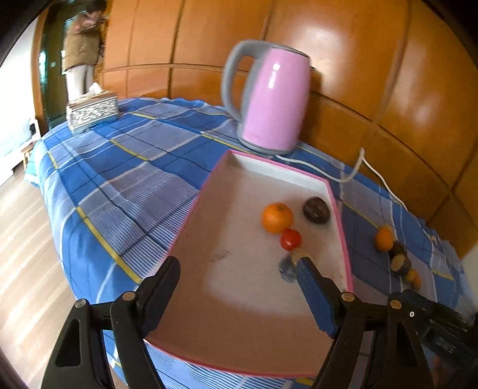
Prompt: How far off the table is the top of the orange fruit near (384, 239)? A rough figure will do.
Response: 0.03 meters

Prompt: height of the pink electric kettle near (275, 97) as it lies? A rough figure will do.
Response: 0.23 meters

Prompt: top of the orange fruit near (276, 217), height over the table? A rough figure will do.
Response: 0.04 meters

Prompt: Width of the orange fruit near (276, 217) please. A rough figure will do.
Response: 0.04 meters

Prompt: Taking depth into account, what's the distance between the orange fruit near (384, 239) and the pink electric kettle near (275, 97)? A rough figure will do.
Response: 0.33 meters

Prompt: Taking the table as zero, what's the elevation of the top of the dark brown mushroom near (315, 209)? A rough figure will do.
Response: 0.03 meters

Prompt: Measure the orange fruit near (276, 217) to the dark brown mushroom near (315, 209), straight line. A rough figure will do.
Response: 0.08 meters

